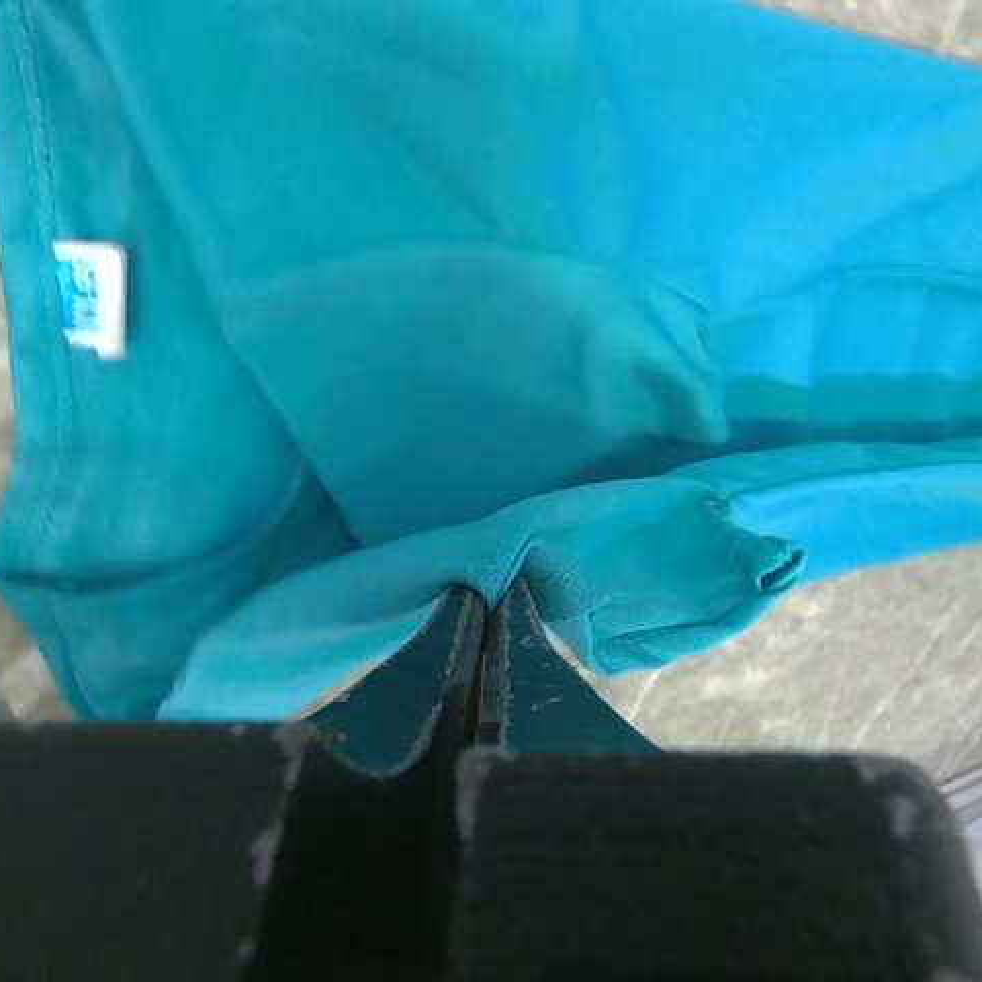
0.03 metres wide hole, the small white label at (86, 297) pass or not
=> Yep.
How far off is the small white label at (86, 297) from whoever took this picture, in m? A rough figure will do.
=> Around 0.20 metres.
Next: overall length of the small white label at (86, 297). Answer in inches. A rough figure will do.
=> About 1 inch, I think.
